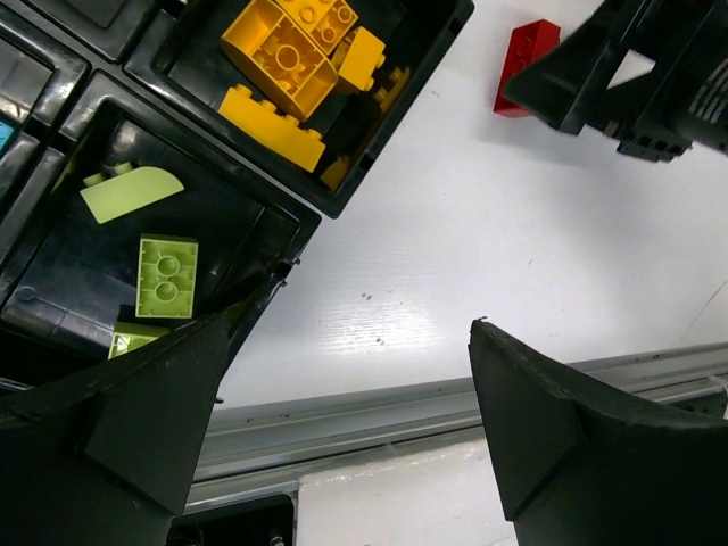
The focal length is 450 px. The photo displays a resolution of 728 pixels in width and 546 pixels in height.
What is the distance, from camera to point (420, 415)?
0.42 metres

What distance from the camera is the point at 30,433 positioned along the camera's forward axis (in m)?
0.06

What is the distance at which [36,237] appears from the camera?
248mm

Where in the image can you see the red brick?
[523, 63]

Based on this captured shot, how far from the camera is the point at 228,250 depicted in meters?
0.30

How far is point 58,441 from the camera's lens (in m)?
0.07

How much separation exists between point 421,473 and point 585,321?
230 millimetres

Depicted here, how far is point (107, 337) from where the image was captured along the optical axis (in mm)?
280

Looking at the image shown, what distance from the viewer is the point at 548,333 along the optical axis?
0.45m

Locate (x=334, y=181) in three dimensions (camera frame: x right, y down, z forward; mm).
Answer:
(-16, -53, 248)

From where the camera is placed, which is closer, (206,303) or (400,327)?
(206,303)

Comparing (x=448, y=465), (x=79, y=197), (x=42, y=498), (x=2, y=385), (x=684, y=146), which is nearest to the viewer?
(x=42, y=498)

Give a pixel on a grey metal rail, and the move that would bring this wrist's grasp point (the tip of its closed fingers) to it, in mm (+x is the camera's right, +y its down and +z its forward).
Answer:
[375, 415], offset (17, 107, 248)

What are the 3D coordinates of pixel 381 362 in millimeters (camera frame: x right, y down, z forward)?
(15, 71, 374)

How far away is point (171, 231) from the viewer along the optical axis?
27.9 cm

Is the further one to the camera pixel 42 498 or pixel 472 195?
pixel 472 195

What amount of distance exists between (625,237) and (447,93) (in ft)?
0.84

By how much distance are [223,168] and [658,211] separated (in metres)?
0.45

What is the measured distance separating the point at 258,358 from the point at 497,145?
25.4cm
